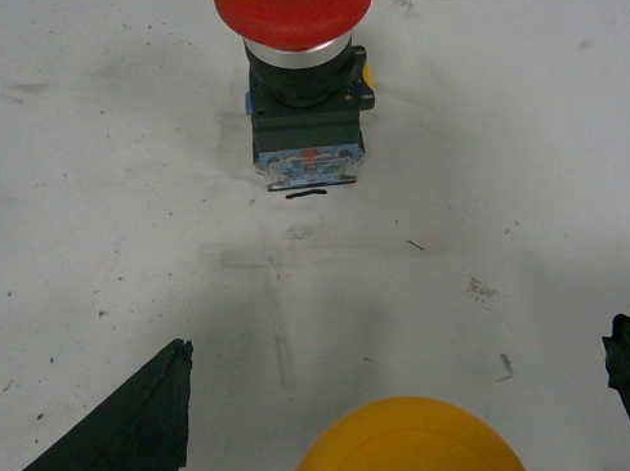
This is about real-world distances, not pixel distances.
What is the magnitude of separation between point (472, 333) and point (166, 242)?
0.105 metres

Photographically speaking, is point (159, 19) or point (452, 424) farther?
point (159, 19)

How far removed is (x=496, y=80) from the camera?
7.93 inches

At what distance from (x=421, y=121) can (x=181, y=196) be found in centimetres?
9.4

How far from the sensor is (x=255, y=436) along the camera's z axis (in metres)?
0.149

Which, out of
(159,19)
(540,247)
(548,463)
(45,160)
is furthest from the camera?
(159,19)

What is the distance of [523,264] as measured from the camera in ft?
0.553

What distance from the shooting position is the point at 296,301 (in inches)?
6.53

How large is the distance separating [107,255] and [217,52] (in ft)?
0.309

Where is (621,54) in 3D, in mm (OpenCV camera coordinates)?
(128, -76, 206)

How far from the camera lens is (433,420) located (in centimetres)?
7.7

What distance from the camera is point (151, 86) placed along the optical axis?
20.4 centimetres

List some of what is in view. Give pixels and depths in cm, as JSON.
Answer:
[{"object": "yellow button", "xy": [412, 463], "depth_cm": 7.4}]

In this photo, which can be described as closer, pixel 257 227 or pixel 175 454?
pixel 175 454

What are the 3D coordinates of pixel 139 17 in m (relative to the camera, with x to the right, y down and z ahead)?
(-0.075, -0.094, 0.220)

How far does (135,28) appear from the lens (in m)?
0.217

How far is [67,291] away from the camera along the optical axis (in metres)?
0.170

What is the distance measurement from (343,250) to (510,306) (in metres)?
0.057
